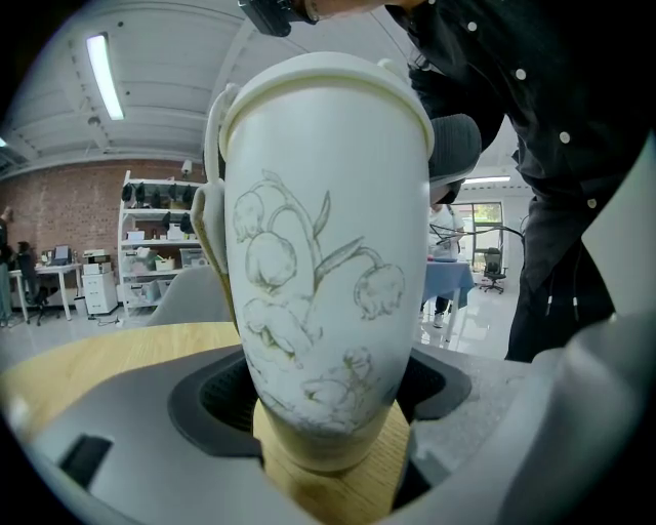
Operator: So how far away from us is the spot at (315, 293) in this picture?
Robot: The depth is 6cm.
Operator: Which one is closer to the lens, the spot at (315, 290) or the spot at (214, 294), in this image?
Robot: The closer one is the spot at (315, 290).
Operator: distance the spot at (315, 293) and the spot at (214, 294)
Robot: Around 61cm.
